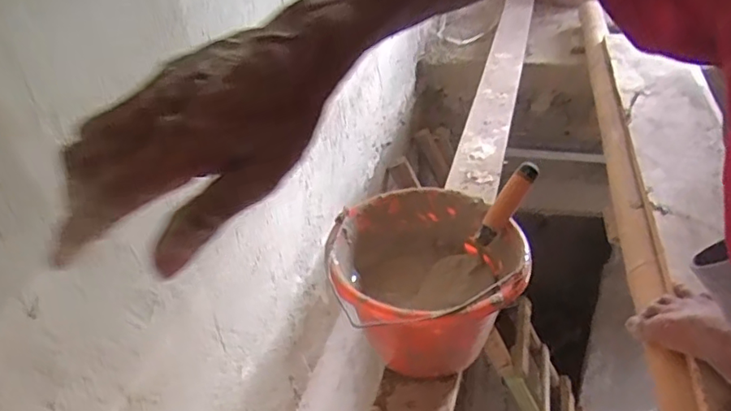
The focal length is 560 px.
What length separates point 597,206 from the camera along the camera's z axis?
2761 millimetres

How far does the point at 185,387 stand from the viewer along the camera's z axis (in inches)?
29.46

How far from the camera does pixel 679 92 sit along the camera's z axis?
125.9 centimetres

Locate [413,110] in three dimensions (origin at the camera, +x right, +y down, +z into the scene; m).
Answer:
(0.157, -0.309, 1.810)

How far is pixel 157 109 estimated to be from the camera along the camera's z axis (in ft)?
0.867

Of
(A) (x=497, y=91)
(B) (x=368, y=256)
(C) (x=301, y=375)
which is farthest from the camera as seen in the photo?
(A) (x=497, y=91)

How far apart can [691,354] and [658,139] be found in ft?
1.880

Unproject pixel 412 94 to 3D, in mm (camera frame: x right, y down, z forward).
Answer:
(146, -346, 1742)

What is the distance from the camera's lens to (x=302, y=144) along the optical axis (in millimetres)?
291

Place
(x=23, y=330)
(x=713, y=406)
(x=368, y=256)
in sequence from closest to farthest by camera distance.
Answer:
(x=23, y=330) < (x=713, y=406) < (x=368, y=256)

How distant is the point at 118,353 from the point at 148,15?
386 millimetres

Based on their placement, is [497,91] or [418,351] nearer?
[418,351]

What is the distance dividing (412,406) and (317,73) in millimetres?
514

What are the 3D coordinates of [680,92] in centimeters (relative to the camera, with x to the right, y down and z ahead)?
(70.8, -25.5, 125.7)

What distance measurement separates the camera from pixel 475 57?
1.857 metres

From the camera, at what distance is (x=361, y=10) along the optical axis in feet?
0.975

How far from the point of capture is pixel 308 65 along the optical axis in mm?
283

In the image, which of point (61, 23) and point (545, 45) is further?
point (545, 45)

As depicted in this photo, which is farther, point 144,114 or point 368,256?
point 368,256

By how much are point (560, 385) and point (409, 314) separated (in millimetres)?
2186

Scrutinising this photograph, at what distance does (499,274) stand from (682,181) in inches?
18.48

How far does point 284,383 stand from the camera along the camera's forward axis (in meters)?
1.071

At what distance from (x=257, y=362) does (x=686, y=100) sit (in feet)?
3.444
